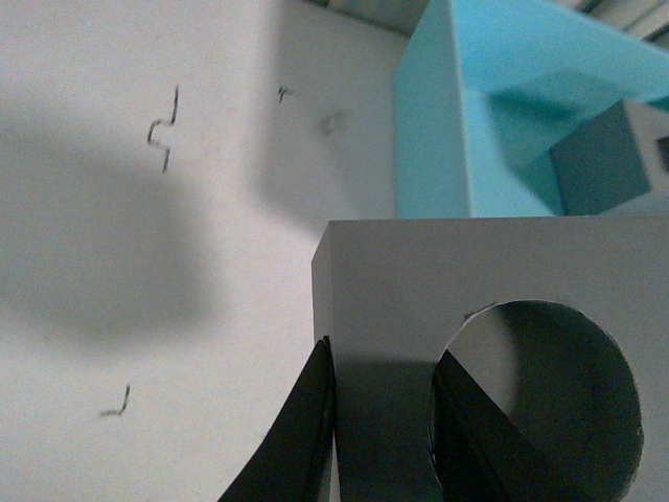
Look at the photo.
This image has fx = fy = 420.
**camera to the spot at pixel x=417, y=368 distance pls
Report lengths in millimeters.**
87 mm

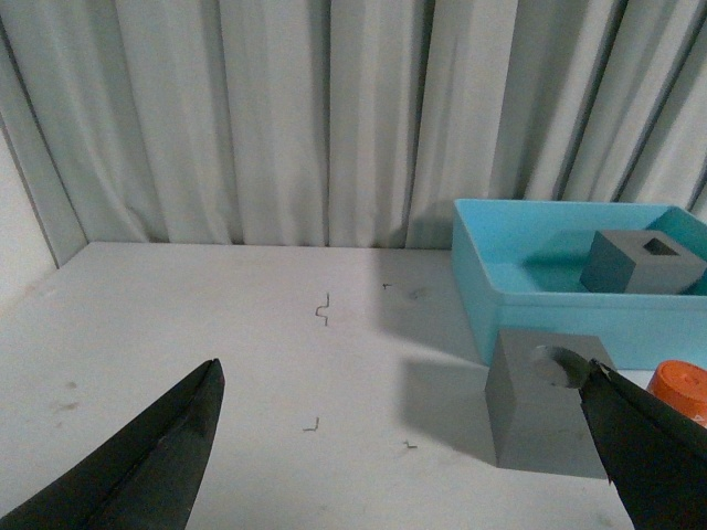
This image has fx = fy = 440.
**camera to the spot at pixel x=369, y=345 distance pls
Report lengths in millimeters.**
505 mm

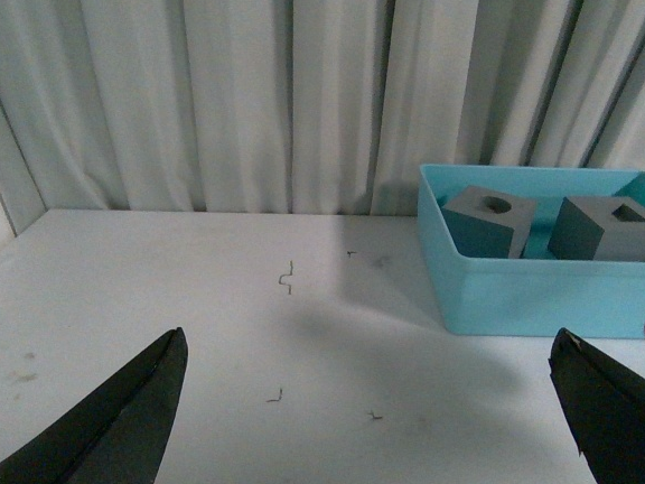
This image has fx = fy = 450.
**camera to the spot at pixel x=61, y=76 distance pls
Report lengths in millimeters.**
569 mm

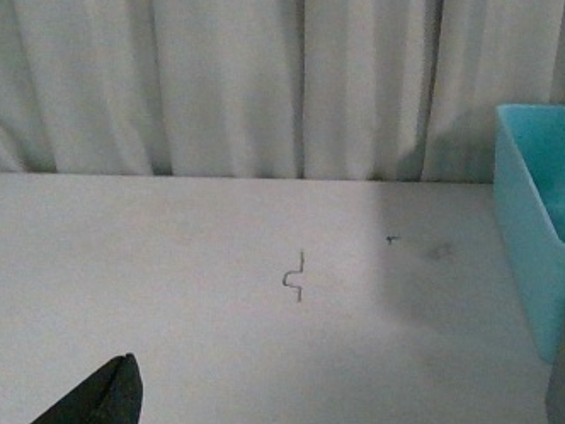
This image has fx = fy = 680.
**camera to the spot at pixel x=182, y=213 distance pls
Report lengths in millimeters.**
648 mm

